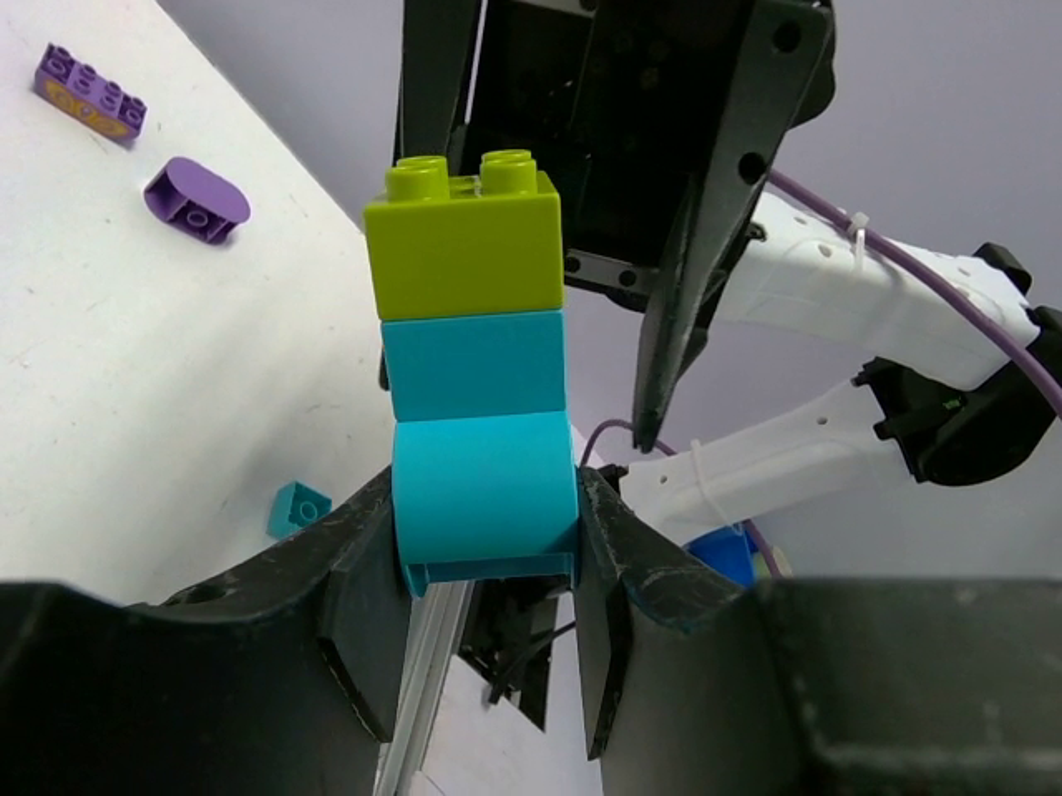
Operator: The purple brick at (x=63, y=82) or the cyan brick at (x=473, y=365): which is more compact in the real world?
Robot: the cyan brick
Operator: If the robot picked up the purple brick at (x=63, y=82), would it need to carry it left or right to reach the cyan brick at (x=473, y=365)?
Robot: right
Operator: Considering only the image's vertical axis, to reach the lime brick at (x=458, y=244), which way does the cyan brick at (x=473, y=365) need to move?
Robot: up
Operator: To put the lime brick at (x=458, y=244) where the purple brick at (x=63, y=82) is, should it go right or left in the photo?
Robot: left
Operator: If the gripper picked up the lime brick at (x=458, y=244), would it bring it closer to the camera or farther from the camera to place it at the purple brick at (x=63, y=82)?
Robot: farther
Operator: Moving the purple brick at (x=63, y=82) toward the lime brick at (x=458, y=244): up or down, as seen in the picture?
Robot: down
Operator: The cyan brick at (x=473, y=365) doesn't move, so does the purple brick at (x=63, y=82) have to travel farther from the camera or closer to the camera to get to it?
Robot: closer
